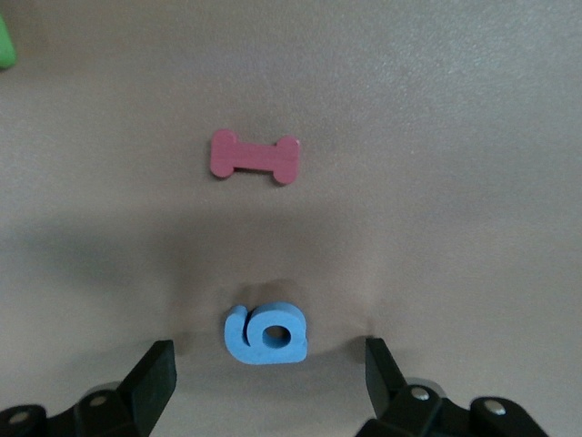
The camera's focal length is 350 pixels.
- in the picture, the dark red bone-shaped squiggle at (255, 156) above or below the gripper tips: above
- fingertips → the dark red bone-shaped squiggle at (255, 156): 3.6 in
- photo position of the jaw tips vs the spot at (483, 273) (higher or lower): lower
